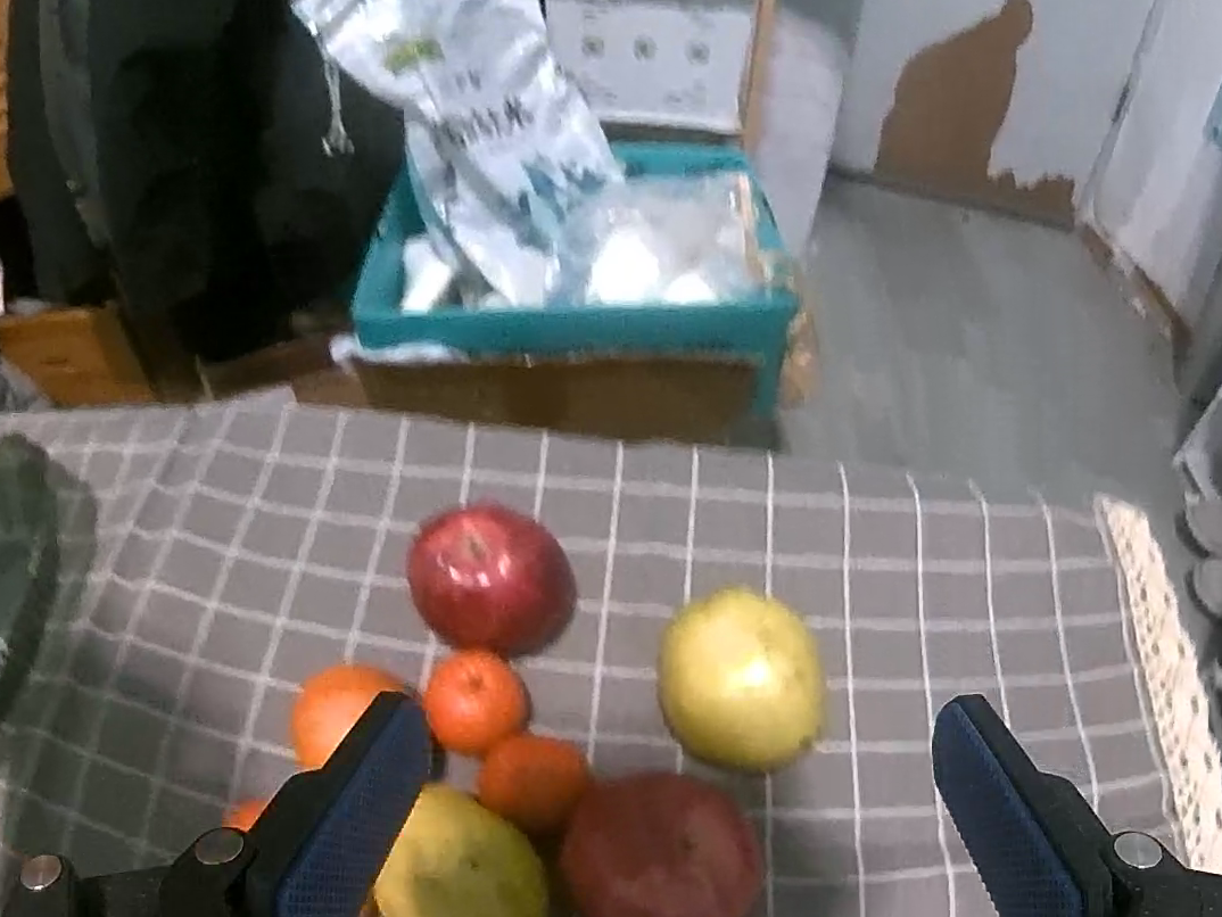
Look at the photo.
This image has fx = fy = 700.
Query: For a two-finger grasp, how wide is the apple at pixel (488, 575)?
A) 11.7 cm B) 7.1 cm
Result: B
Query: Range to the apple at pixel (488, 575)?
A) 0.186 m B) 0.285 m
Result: B
